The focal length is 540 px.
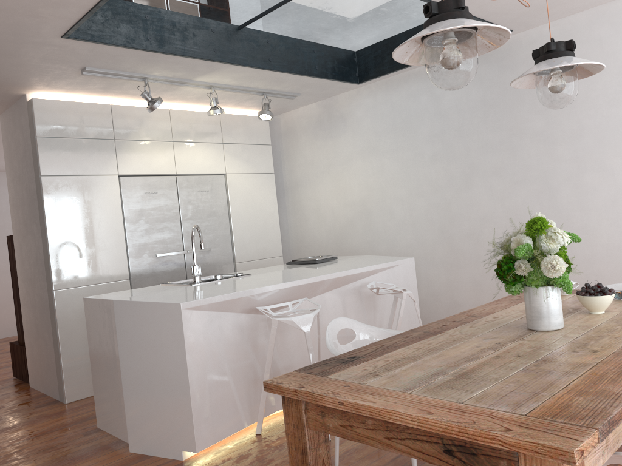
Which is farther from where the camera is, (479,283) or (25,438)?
(479,283)

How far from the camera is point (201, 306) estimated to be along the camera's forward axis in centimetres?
299

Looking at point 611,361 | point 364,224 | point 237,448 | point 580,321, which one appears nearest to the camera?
point 611,361

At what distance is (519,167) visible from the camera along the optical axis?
13.7 feet

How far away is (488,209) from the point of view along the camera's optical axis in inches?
173

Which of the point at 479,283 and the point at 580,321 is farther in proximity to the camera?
the point at 479,283

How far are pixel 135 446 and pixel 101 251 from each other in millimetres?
1933

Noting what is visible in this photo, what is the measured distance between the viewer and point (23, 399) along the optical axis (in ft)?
14.9

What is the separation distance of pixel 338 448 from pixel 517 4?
2.94m

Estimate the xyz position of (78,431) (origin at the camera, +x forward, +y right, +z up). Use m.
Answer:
(3.62, -1.56, -1.33)

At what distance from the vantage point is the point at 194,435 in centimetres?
291

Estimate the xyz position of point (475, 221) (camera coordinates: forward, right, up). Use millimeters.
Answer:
(4478, 1371, 98)

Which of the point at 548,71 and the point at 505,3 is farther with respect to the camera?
the point at 505,3

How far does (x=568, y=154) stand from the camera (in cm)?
390

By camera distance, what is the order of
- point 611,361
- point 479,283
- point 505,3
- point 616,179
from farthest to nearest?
point 479,283, point 616,179, point 505,3, point 611,361

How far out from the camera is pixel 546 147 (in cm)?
401

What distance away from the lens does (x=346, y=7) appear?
13.2 ft

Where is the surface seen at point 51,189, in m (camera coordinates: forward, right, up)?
(4.31, -2.07, 0.35)

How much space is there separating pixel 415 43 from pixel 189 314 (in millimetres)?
1866

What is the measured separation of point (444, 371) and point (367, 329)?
51.6 inches

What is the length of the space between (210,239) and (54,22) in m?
2.63

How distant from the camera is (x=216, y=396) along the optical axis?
10.0 ft

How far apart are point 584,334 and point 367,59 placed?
12.1ft
